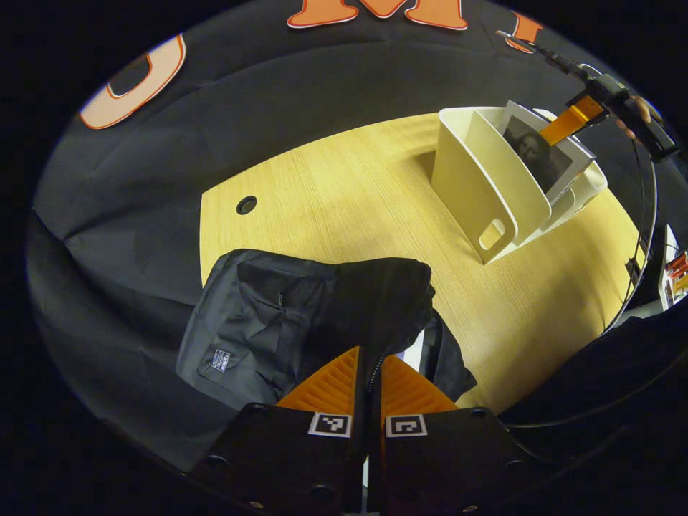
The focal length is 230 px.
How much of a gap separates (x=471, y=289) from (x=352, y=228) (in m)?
0.246

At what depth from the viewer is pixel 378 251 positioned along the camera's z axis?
394 mm

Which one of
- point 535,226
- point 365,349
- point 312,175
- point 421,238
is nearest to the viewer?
point 365,349

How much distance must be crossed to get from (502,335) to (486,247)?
18.0 centimetres

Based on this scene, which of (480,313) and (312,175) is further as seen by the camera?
(312,175)

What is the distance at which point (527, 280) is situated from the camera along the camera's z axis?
0.320 metres

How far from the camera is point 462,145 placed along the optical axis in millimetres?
251

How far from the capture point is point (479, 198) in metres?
0.282

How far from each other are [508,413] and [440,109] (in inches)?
32.67

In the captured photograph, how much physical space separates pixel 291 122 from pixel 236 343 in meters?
0.518

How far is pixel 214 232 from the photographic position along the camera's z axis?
496 millimetres

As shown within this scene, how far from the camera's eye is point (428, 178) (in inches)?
16.99

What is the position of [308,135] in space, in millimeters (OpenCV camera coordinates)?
(-97, -349, 501)

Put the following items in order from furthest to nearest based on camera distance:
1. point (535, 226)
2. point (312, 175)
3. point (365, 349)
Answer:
point (312, 175)
point (535, 226)
point (365, 349)

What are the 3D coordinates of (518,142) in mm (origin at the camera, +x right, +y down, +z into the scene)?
(278, -222, 247)

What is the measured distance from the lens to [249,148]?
18.58 inches

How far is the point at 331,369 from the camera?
0.366 ft

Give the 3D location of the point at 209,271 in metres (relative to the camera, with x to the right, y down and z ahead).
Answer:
(-0.308, 0.032, 0.459)

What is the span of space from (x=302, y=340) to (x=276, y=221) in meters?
0.281

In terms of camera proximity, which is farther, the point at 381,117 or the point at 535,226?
the point at 381,117

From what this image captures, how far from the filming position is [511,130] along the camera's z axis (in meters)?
0.247

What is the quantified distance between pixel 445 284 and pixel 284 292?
25.9 centimetres

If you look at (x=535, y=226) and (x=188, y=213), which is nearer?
(x=535, y=226)
